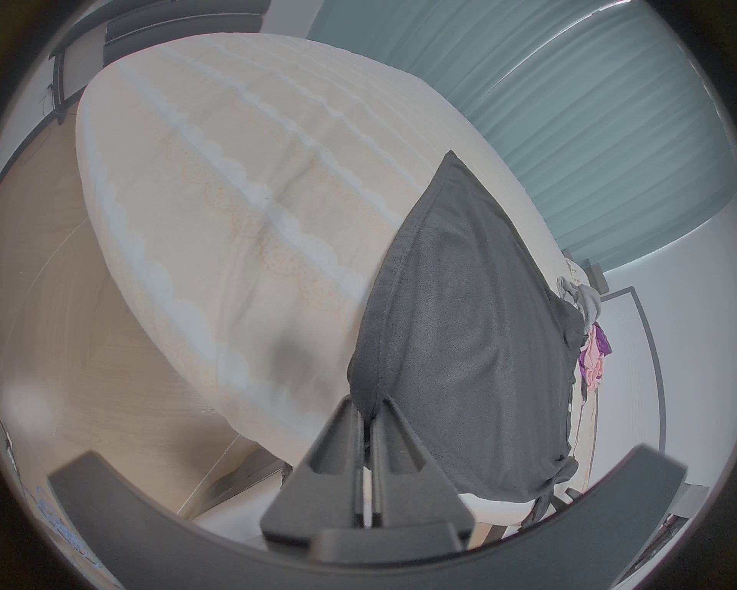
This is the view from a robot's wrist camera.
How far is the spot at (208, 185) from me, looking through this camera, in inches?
approximately 3.6 inches

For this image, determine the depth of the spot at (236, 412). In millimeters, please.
approximately 84 millimeters

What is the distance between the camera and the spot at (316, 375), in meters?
approximately 0.096 meters

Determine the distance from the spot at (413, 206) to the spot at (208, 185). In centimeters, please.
approximately 17.0 centimeters

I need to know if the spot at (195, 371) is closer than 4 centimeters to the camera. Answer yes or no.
no

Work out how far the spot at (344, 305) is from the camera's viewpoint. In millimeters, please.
approximately 115 millimeters

